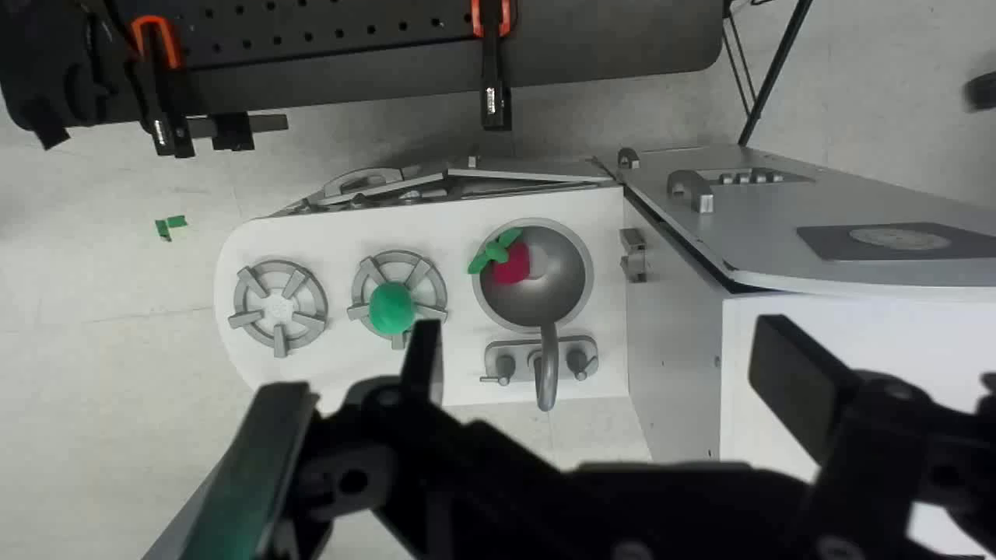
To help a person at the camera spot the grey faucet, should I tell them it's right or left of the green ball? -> Right
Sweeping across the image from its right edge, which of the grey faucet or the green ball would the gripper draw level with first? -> The grey faucet
